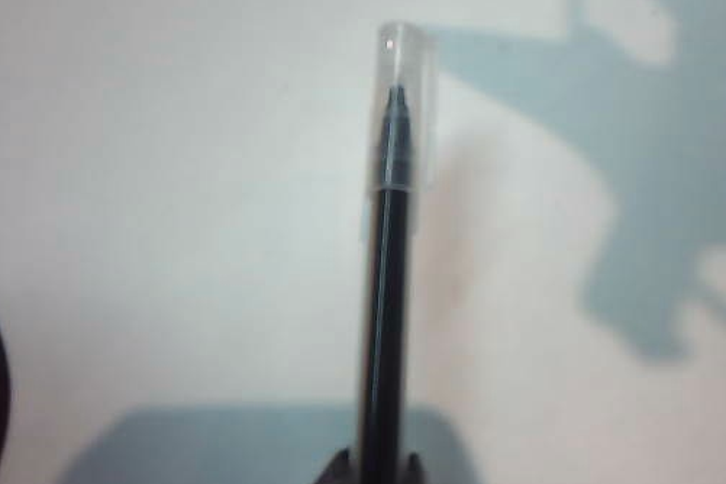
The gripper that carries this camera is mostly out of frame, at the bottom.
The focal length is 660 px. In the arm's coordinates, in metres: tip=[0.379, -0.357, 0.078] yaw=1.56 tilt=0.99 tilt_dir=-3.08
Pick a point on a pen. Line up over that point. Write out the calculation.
Pen: pixel (387, 305)
Where the gripper would land: (376, 481)
Offset right in the image ≈ 0.000 m
Offset up in the image ≈ 0.028 m
Image right, in the arm's axes = (cos(yaw), sin(yaw)) = (cos(1.56), sin(1.56)) = (0.011, 1.000)
Image up, in the arm's axes = (-sin(yaw), cos(yaw)) = (-1.000, 0.011)
Move = offset right × image right + offset up × image up = 0.000 × (0.011, 1.000) + 0.028 × (-1.000, 0.011) = (-0.028, 0.000) m
New position = tip + move = (0.379, -0.357) + (-0.028, 0.000) = (0.351, -0.357) m
Distance to move = √((-0.028)² + 0.000²) = 0.028 m
Lined up to begin with (within 0.02 m)? 0.028 ≥ 0.02, so no
